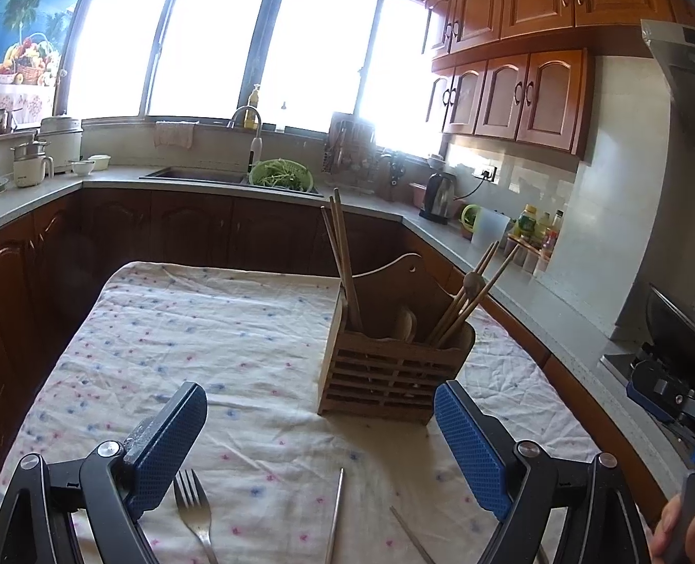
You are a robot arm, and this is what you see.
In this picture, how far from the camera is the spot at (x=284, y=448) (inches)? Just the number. 11.1
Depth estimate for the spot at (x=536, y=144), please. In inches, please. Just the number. 36.9
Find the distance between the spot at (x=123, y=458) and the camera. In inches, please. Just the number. 2.2
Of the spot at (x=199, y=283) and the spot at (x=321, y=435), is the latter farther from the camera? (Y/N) N
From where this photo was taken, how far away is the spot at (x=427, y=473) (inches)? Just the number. 11.4
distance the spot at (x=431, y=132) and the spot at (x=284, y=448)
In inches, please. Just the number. 83.8
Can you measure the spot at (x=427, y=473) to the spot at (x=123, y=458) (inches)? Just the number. 12.5
